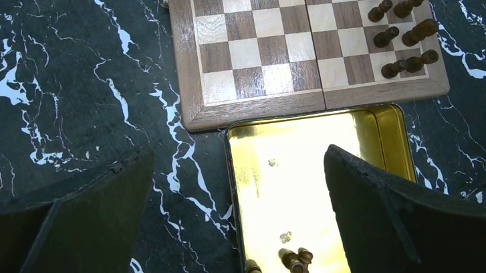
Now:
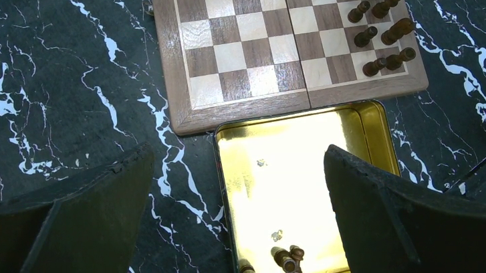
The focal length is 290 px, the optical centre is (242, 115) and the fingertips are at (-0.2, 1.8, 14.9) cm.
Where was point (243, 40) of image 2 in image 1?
[259, 36]
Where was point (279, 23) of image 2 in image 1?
[297, 19]
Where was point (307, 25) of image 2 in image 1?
[326, 23]
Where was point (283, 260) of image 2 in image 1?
[291, 263]
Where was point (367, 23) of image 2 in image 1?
[388, 23]
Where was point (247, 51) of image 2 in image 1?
[262, 48]
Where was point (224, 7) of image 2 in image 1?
[241, 2]
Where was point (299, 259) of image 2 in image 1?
[308, 262]
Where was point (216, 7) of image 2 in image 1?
[232, 2]
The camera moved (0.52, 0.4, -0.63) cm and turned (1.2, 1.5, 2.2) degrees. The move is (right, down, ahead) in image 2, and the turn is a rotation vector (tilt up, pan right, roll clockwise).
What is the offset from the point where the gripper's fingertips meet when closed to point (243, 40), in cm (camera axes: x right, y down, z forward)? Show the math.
In image 1: (259, 36)
Lens distortion: small
Corrected for the turn = (259, 36) rotated by (-1.2, -1.5, -2.2) degrees = (248, 42)
Parallax in x = 248 - 243 = 5 px, too small to triangulate
Depth by eye ≈ 30.7 cm
Right of the camera = (x - centre x) × depth / focal length = (243 - 242) × 30.7 / 290 = 0.1 cm
Down from the camera = (y - centre y) × depth / focal length = (40 - 115) × 30.7 / 290 = -7.9 cm
Offset = (right, down, depth) - fingertips = (0.1, -7.9, 30.7) - (-0.2, 1.8, 14.9) = (0.3, -9.7, 15.8) cm
Between the fingers? no
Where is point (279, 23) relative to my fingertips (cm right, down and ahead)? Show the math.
In image 1: (297, 19)
Lens distortion: small
Corrected for the turn = (297, 19) rotated by (-1.2, -1.5, -2.2) degrees = (285, 24)
Parallax in x = 285 - 279 = 6 px, too small to triangulate
Depth by eye ≈ 31.5 cm
Right of the camera = (x - centre x) × depth / focal length = (279 - 242) × 31.5 / 290 = 4.0 cm
Down from the camera = (y - centre y) × depth / focal length = (23 - 115) × 31.5 / 290 = -10.0 cm
Offset = (right, down, depth) - fingertips = (4.0, -10.0, 31.5) - (-0.2, 1.8, 14.9) = (4.2, -11.8, 16.6) cm
Between the fingers? no
